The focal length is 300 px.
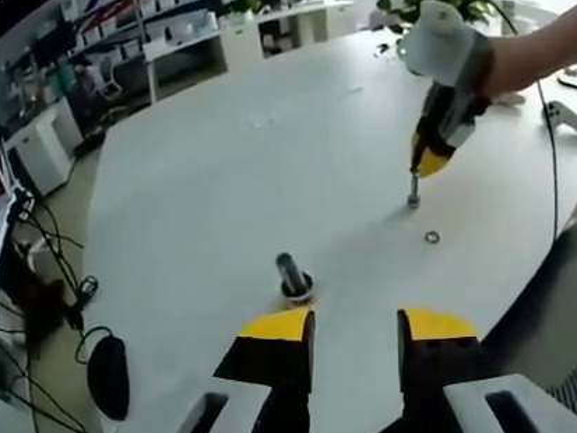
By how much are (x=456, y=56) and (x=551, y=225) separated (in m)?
0.273

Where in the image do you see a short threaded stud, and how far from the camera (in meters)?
[292,277], 0.296 meters

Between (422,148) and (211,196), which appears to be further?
(211,196)

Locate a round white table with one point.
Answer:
(234, 161)

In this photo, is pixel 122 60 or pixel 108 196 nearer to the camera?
pixel 108 196

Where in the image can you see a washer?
(432, 238)

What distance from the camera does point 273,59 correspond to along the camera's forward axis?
108.3 cm

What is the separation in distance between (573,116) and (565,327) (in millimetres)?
461

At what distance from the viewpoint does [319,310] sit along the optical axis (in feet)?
1.017

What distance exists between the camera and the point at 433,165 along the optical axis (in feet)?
0.992

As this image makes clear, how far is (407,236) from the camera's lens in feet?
1.137

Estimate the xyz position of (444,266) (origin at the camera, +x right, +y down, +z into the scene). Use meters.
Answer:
(0.175, 0.061, 0.302)

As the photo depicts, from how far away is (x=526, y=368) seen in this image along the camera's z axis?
19.1cm

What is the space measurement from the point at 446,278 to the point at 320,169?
27.1cm

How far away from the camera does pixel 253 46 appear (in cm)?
270.6

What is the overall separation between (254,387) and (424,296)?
0.268m

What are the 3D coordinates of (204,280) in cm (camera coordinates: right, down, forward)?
(-11.3, 8.5, 37.7)

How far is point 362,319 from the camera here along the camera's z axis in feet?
0.950

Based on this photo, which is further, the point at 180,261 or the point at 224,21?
the point at 224,21

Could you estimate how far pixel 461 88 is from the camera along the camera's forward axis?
0.748 feet
